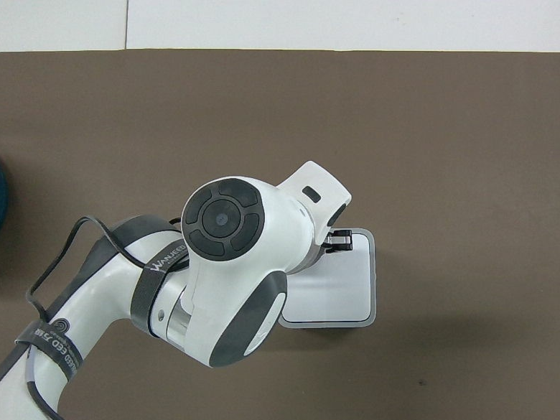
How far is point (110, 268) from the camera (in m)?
0.44
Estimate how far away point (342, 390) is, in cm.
83.7
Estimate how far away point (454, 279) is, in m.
0.85
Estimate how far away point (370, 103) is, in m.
0.89
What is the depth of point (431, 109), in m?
0.89
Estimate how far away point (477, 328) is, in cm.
84.4
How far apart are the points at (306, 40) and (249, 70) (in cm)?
12.1
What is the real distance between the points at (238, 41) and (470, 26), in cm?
43.0
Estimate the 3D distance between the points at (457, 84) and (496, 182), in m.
0.19
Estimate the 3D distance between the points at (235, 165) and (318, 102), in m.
0.19
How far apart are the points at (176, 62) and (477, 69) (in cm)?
54.5
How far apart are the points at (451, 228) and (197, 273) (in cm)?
56.0
